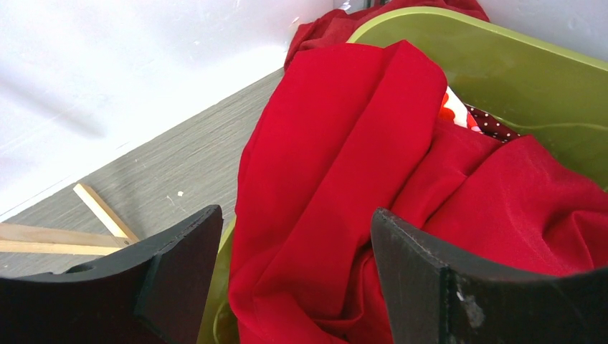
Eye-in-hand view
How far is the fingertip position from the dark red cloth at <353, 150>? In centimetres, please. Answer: 9.0 centimetres
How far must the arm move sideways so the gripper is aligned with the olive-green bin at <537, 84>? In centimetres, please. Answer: 22.4 centimetres right
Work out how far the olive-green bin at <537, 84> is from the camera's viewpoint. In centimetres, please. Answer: 28.5 centimetres
